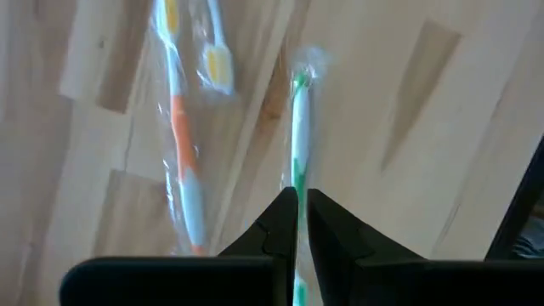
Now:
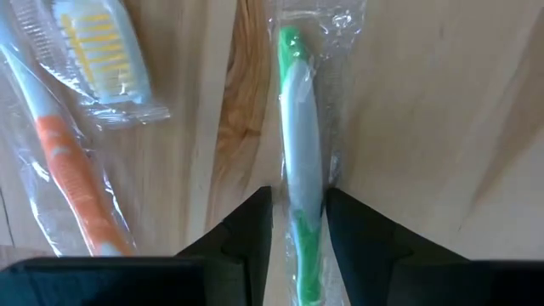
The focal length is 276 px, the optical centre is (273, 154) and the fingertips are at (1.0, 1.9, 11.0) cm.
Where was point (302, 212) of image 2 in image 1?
[297, 159]
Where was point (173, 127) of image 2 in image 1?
[237, 108]
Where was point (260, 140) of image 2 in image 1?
[279, 122]
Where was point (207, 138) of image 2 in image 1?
[252, 118]
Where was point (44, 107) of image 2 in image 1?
[178, 90]
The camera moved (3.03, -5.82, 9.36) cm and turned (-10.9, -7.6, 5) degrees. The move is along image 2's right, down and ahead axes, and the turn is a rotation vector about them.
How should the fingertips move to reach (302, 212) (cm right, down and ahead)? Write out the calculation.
Match in image 1: (297, 159)
Lens distortion: small
Corrected for the turn = (297, 159) rotated by (10.9, 7.6, -5) degrees = (333, 102)
Disparity in y = 102 - 212 = -110 px
Pixels from centre = 102 - 154 = -52 px
Depth = (focal length * move down - pixels from centre * move ahead) / disparity = (276 * (-5.82) - (-52) * 9.36) / (-110) = (-1606.32 - (-486.72)) / (-110) = -1119.6 / (-110) = 10.2 cm
Right of the camera = (x - centre x) * depth / focal length = (302 - 273) * 10.2 / 276 = 1.1 cm
Down from the camera = (y - centre y) * depth / focal length = (212 - 154) * 10.2 / 276 = 2.1 cm
From the fingertips = (right, down, depth) - fingertips = (1.1, 2.1, 10.2) - (1.0, 1.9, 11.0) = (0.1, 0.2, -0.8) cm
Between the fingers? yes
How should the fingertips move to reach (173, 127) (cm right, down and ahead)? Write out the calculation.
Match in image 1: (237, 108)
Lens distortion: small
Corrected for the turn = (237, 108) rotated by (10.9, 7.6, -5) degrees = (267, 54)
Disparity in x = 267 - 173 = 94 px
Pixels from centre = 267 - 273 = -6 px
Depth = (focal length * move right - pixels from centre * move ahead) / disparity = (276 * 3.03 - (-6) * 9.36) / 94 = (836.28 - (-56.16)) / 94 = 892.44 / 94 = 9.5 cm
Right of the camera = (x - centre x) * depth / focal length = (173 - 273) * 9.5 / 276 = -3.4 cm
Down from the camera = (y - centre y) * depth / focal length = (127 - 154) * 9.5 / 276 = -0.9 cm
From the fingertips = (right, down, depth) - fingertips = (-3.4, -0.9, 9.5) - (1.0, 1.9, 11.0) = (-4.4, -2.8, -1.5) cm
Between the fingers? no
